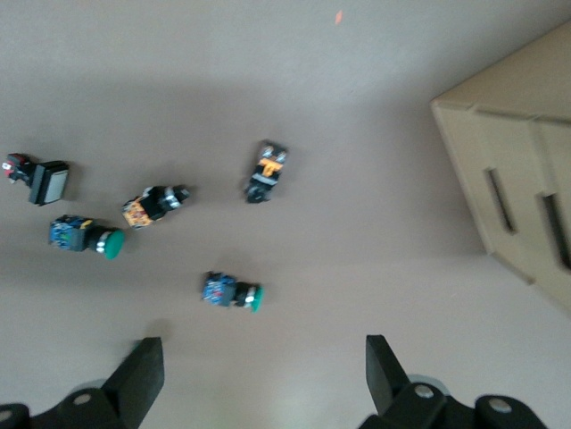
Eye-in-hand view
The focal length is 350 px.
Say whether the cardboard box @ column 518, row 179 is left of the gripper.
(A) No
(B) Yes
(A) No
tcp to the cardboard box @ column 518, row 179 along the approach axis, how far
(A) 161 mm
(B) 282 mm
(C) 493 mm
(A) 161 mm
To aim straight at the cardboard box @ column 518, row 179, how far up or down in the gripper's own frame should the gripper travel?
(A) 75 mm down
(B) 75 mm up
(B) 75 mm up
